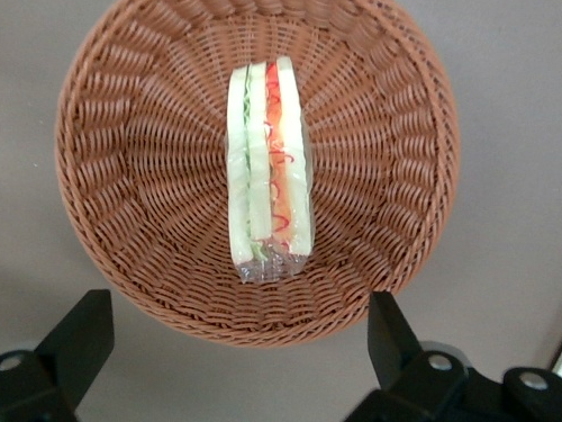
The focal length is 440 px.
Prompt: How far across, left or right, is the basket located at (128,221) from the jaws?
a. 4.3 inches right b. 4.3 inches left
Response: b. 4.3 inches left

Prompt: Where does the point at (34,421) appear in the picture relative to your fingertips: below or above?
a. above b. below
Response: b. below

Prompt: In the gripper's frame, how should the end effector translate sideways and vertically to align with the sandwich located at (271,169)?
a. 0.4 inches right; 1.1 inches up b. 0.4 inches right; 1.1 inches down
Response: a. 0.4 inches right; 1.1 inches up

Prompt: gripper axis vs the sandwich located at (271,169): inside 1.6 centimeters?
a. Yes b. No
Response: b. No

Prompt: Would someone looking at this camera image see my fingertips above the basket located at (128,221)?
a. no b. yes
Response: a. no

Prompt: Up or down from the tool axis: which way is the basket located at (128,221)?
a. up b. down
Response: b. down

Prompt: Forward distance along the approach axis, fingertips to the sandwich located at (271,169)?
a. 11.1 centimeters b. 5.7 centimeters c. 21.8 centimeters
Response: a. 11.1 centimeters

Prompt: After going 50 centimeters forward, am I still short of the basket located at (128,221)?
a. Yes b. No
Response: b. No

